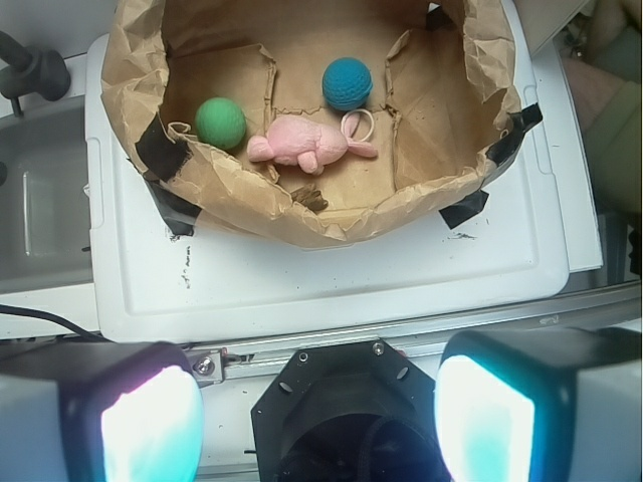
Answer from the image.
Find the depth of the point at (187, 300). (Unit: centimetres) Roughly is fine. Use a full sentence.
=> From the lens, the point at (187, 300) is about 28 cm away.
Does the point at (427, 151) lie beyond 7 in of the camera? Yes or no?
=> Yes
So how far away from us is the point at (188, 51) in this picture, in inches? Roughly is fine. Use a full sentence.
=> The distance between the lens and the point at (188, 51) is 11 in.
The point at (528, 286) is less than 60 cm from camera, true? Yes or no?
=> Yes
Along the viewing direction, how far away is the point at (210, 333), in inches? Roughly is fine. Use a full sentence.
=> The point at (210, 333) sits 11 in from the camera.
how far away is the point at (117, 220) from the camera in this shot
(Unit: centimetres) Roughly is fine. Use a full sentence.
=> The camera is separated from the point at (117, 220) by 29 cm.
